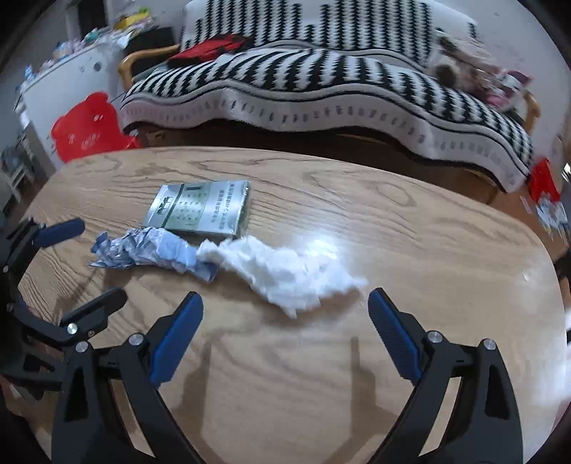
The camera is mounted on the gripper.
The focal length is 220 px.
Please determine how far apart the point at (x=453, y=172) and the point at (x=250, y=225) are.
A) 121 centimetres
B) 65 centimetres
B
What's the camera depth reading for the point at (x=250, y=225)?
A) 37 centimetres
B) 72 centimetres
C) 19 centimetres
C
Determine whether the point at (x=453, y=172) is located at a distance greater than 40 centimetres from the camera.
A) No
B) Yes
B
Please tell me whether the point at (x=161, y=127) or the point at (x=394, y=124) is farther from the camera.
A) the point at (x=394, y=124)
B) the point at (x=161, y=127)
B
How much distance separates the camera from the point at (x=312, y=90)?
A) 24 centimetres
B) 48 centimetres
C) 98 centimetres
D) 12 centimetres
B
Which one's further back, the point at (x=425, y=327) or the point at (x=401, y=122)?
A) the point at (x=425, y=327)
B) the point at (x=401, y=122)
B
So how far is the point at (x=312, y=90) from the point at (x=394, y=124)?
A) 36 centimetres
B) 86 centimetres
C) 56 centimetres
D) 23 centimetres
D
